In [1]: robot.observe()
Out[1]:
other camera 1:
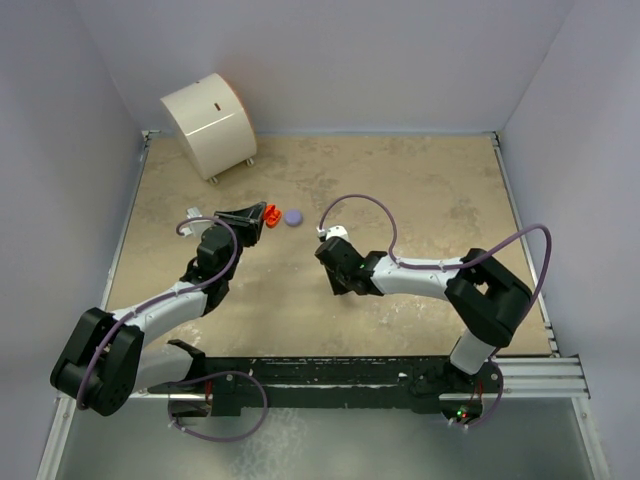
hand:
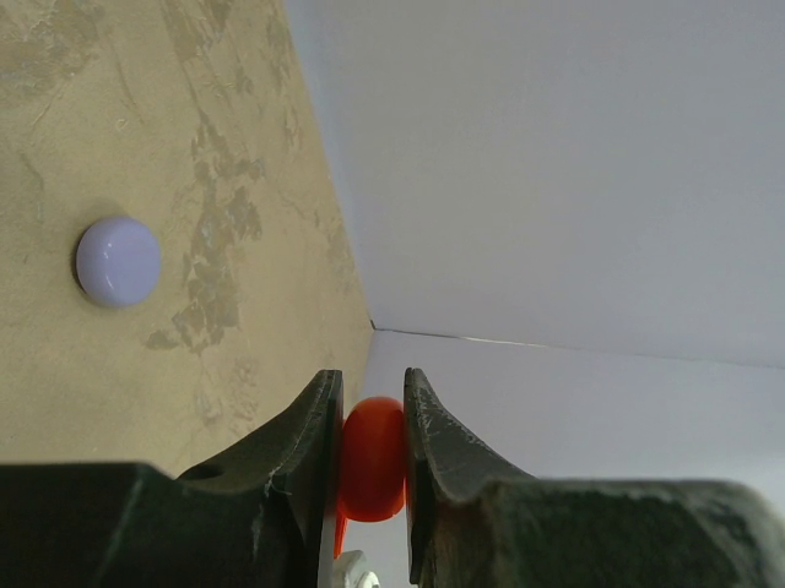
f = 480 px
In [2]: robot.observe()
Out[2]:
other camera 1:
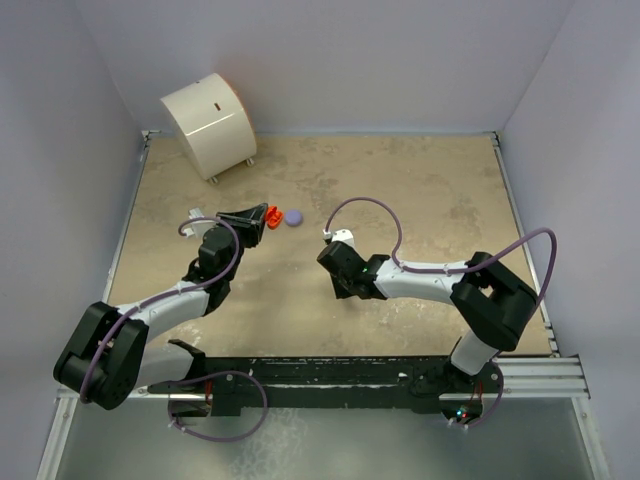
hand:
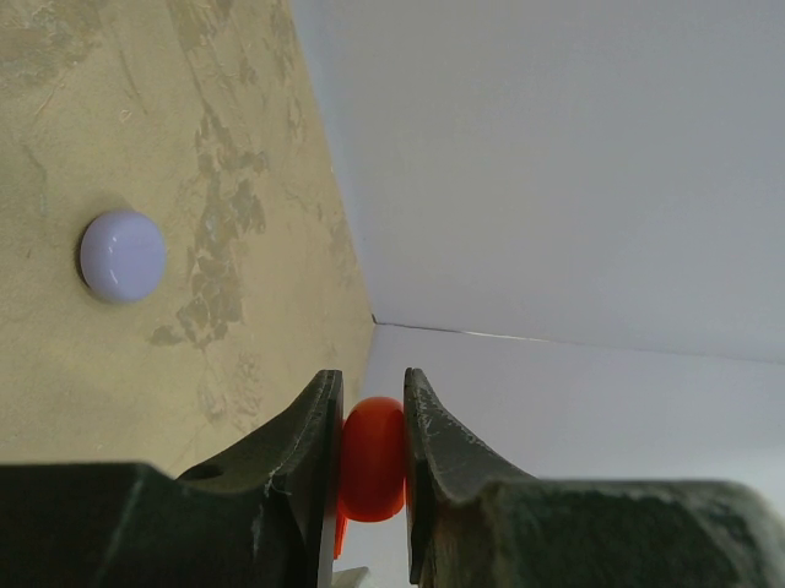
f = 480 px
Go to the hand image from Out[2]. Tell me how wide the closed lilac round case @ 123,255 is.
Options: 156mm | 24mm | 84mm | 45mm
45mm

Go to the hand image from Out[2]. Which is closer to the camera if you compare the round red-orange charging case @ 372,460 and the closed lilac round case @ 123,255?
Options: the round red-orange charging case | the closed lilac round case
the round red-orange charging case

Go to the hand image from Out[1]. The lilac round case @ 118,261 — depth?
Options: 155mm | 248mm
248mm

